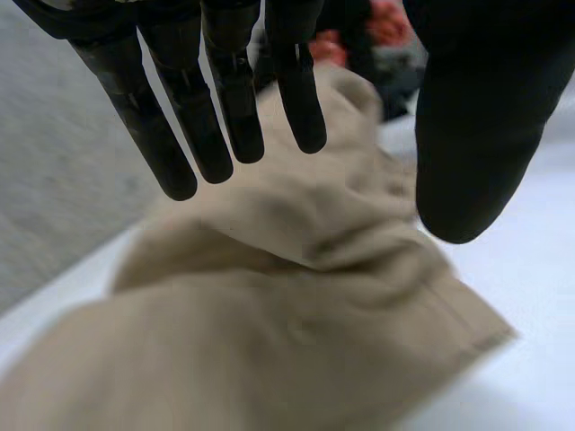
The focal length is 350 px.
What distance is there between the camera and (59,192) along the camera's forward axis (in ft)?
2.068

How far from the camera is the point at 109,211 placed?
68.6cm

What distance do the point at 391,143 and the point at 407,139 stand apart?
2.0cm

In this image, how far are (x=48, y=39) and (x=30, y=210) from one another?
0.996 ft

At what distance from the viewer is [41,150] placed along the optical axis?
2.009 ft

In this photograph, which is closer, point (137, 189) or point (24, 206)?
point (24, 206)

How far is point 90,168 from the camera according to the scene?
2.174 feet

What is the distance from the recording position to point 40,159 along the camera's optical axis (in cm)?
61.1

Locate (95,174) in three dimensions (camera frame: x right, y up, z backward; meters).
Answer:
(-0.368, 0.084, -0.670)

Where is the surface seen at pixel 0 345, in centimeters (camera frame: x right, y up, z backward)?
(-37.4, -16.5, -45.4)

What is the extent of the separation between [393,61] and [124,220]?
57.5cm

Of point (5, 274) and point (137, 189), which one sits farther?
point (137, 189)

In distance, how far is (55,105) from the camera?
62.4 cm

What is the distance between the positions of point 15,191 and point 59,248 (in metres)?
0.118

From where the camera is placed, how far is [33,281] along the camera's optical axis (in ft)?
1.992

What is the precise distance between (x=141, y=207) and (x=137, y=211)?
12mm

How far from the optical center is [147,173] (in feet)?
2.414

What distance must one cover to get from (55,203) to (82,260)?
11.5 cm

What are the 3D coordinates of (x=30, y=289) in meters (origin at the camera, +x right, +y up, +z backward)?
(-0.446, -0.123, -0.604)

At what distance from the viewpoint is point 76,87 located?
64.6cm
